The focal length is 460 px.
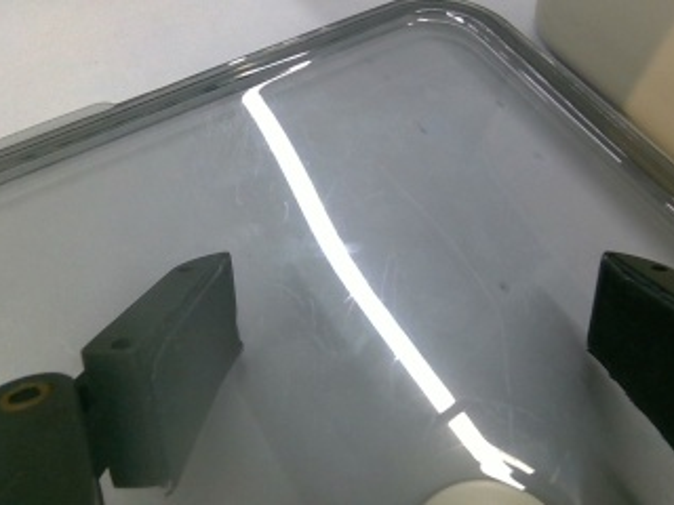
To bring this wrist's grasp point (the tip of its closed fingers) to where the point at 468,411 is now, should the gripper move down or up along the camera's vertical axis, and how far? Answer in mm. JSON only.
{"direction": "down", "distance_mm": 28}

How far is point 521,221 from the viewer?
11.8 cm

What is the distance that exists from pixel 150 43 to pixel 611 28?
0.147m

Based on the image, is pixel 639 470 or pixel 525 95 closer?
pixel 639 470

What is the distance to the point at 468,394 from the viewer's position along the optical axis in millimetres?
98

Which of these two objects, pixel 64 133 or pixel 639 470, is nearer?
pixel 639 470

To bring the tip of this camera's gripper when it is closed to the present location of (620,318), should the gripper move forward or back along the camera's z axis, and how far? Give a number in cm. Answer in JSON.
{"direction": "back", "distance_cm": 3.4}

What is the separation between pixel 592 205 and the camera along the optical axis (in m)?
0.119

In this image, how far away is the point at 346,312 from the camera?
10.9cm

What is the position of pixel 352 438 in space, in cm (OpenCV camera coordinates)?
(0.3, 3.9, 9.5)

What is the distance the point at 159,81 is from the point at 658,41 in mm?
147

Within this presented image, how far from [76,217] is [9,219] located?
1.8 centimetres

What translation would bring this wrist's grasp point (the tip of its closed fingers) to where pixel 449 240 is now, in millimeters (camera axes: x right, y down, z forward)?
(12, -9, 6)

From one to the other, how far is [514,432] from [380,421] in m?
0.029

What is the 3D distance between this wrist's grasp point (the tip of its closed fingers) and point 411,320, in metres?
0.011

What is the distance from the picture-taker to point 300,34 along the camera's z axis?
161 millimetres

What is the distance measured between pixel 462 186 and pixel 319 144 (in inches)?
1.70

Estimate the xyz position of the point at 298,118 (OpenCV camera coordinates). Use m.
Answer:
(-0.011, -0.040, 0.140)

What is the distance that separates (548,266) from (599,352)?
0.085ft

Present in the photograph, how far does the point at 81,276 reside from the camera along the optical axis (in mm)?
118

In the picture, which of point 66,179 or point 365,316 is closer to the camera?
point 365,316

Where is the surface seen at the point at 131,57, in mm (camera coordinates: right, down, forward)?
(-69, -66, 160)

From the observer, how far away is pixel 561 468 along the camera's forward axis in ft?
0.294

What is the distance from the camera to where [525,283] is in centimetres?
11.0

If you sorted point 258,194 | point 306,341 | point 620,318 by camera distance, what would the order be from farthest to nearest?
point 258,194 → point 306,341 → point 620,318

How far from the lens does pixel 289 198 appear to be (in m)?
0.126

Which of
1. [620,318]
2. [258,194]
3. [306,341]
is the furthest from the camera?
[258,194]
